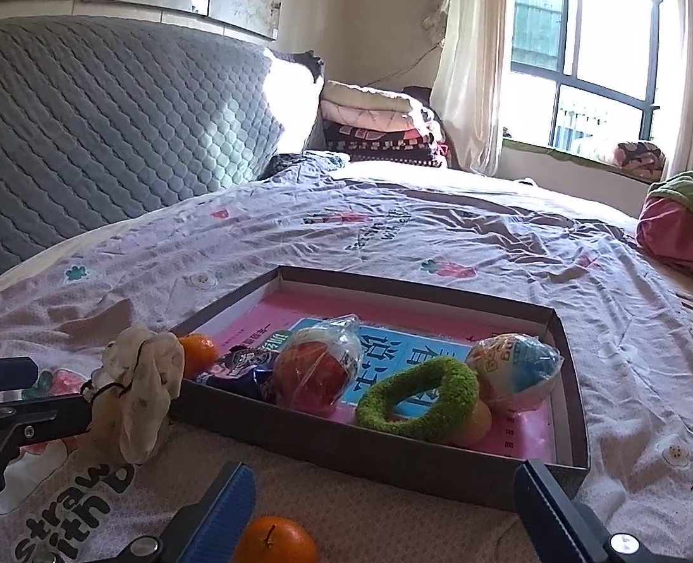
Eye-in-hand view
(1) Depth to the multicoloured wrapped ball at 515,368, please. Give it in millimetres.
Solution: 206 mm
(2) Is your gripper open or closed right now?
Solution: My gripper is open, with its two jaws spread wide apart.
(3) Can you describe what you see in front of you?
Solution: I see a bed with a patterned sheet, holding a shallow dark-edged box of small items such as a fuzzy green ring and wrapped round objects, with an orange nearby and folded bedding and a bright window behind.
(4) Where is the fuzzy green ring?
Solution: The fuzzy green ring is in the shallow box on the bed.
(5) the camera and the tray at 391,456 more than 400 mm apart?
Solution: no
